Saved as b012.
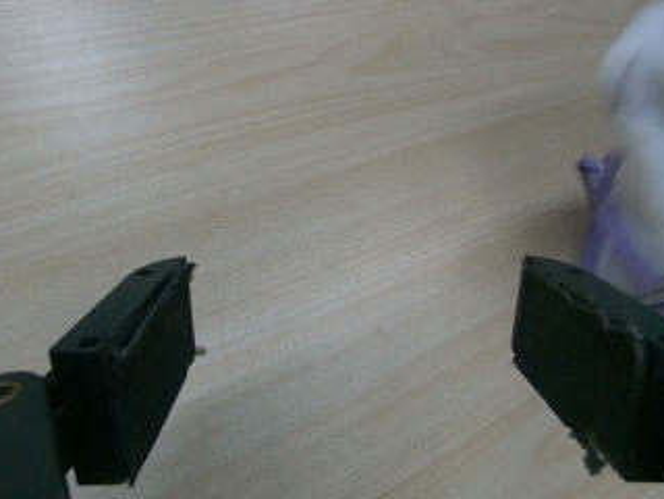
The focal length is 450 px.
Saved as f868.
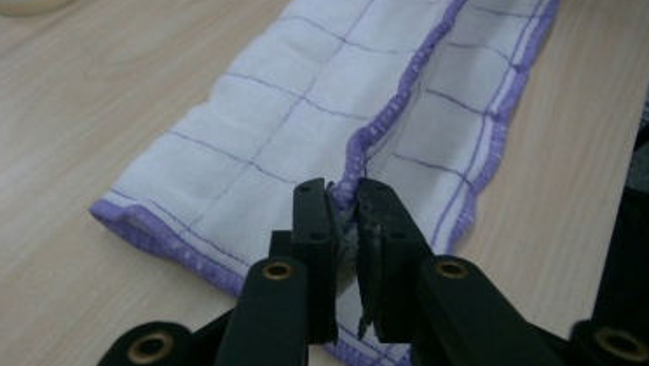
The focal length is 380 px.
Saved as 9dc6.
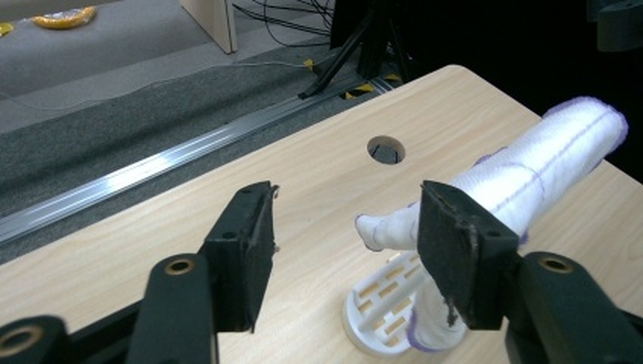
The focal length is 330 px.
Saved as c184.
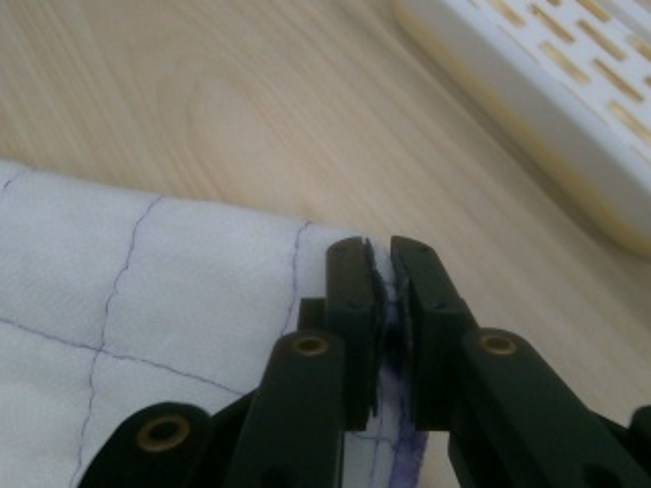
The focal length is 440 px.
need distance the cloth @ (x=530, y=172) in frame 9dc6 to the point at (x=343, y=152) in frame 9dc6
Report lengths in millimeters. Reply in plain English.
The straight-line distance between the cloth @ (x=530, y=172) in frame 9dc6 and the point at (x=343, y=152) in frame 9dc6 is 278 mm.
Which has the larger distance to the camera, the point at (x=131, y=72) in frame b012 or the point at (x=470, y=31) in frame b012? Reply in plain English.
Looking at the point at (x=131, y=72) in frame b012 and the point at (x=470, y=31) in frame b012, the one further back is the point at (x=470, y=31) in frame b012.
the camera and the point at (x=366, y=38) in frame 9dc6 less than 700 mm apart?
No
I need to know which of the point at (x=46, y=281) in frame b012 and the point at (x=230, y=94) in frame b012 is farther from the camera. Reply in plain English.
Between the point at (x=46, y=281) in frame b012 and the point at (x=230, y=94) in frame b012, the object deeper in the scene is the point at (x=230, y=94) in frame b012.
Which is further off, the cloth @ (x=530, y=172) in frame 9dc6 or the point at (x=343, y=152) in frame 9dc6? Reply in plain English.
Measured from the camera, the farther of the cloth @ (x=530, y=172) in frame 9dc6 and the point at (x=343, y=152) in frame 9dc6 is the point at (x=343, y=152) in frame 9dc6.
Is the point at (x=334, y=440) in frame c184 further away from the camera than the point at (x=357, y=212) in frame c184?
No
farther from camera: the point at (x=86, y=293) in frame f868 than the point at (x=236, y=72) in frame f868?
No
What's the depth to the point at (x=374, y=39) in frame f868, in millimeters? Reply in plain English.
Measured from the camera, the point at (x=374, y=39) in frame f868 is 212 mm away.
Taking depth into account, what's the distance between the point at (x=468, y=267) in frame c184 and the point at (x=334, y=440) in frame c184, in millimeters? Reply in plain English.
A straight line from the point at (x=468, y=267) in frame c184 to the point at (x=334, y=440) in frame c184 would be 102 mm long.
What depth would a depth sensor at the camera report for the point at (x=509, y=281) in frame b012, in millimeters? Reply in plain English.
The range from the camera to the point at (x=509, y=281) in frame b012 is 171 mm.
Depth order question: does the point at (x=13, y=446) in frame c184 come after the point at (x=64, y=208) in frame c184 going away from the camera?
No
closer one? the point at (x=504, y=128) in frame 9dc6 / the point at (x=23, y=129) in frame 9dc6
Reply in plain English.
Measured from the camera, the closer of the point at (x=504, y=128) in frame 9dc6 and the point at (x=23, y=129) in frame 9dc6 is the point at (x=504, y=128) in frame 9dc6.
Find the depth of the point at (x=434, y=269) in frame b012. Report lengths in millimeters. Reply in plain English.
The point at (x=434, y=269) in frame b012 lies at roughly 167 mm from the camera.
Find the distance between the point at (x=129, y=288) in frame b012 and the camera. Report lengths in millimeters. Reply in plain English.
Looking through the camera, the point at (x=129, y=288) in frame b012 is about 80 mm away.
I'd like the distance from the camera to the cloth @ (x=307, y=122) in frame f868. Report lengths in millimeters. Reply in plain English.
Looking through the camera, the cloth @ (x=307, y=122) in frame f868 is about 181 mm away.
